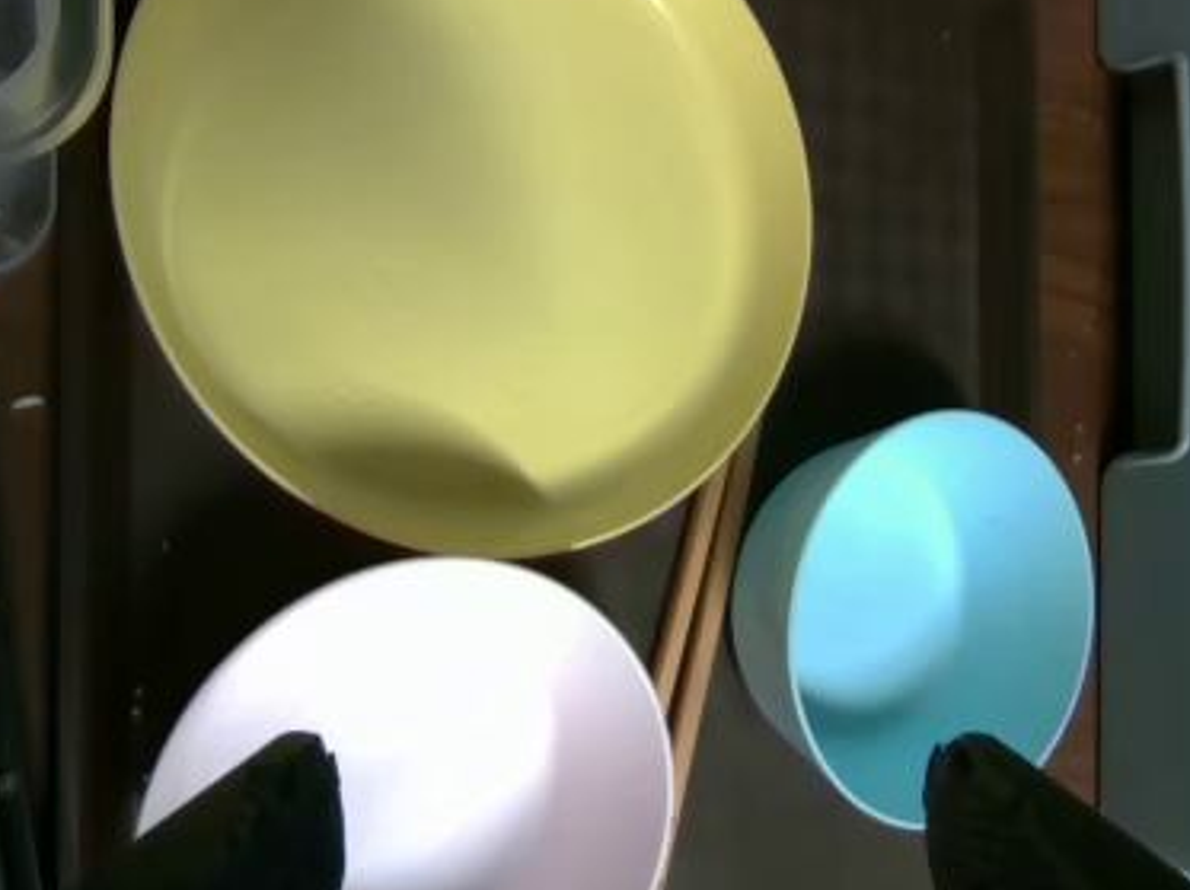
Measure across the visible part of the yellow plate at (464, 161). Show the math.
True size ≈ 18.4 cm
Edges: (116, 200), (808, 200)
Size in pixels = 808 − 116 = 692 px
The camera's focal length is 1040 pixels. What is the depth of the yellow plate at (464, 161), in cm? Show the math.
Depth = focal length × true size / size in pixels = 1040 × 18.4 / 692 = 27.7 cm
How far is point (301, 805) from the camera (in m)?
0.09
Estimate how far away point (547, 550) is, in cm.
26.4
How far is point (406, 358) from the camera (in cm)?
26.8
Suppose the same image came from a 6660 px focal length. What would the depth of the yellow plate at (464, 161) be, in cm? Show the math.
Depth = focal length × true size / size in pixels = 6660 × 18.4 / 692 = 177.1 cm
